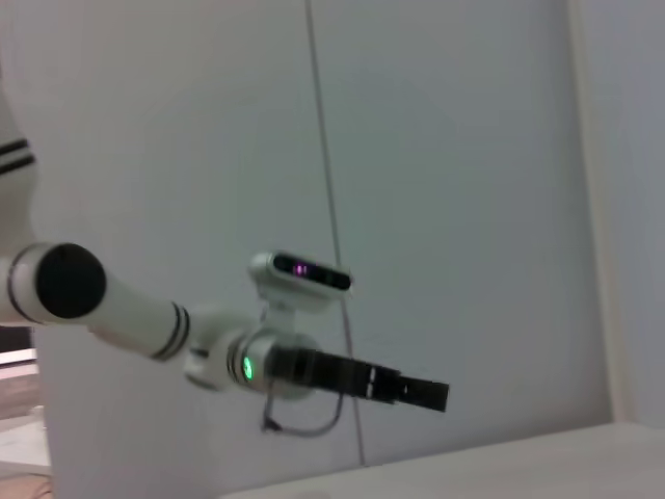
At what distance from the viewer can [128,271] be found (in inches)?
31.23

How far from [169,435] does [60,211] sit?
0.311 meters

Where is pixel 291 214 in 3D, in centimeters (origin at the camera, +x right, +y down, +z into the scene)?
(-6.3, -4.8, 82.4)

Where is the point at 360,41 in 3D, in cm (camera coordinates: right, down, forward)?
(2.7, -27.5, 82.7)

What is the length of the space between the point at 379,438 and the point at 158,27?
23.82 inches

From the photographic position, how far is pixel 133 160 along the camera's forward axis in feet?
2.590

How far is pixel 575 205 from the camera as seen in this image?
2.921ft

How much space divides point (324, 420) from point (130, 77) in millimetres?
505

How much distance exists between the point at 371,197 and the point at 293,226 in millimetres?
112

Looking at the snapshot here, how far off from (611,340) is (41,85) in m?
0.820

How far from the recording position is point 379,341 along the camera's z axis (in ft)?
2.798

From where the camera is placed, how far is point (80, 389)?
2.587 ft

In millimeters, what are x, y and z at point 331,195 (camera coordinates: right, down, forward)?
(-10, -74, 833)

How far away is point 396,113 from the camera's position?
2.759 ft

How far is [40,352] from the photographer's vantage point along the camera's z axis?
0.782m

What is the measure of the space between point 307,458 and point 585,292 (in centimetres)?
45.2

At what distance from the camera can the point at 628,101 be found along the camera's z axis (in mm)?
782

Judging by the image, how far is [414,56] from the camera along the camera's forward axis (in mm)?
840
